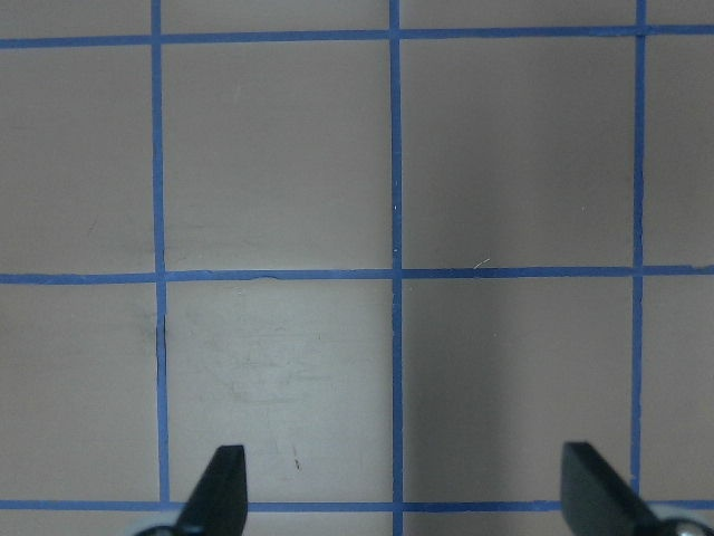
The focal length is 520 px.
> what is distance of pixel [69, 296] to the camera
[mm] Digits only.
529
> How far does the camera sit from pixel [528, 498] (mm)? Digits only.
524
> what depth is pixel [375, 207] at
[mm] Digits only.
520
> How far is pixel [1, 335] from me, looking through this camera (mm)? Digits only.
531
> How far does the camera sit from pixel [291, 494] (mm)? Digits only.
529
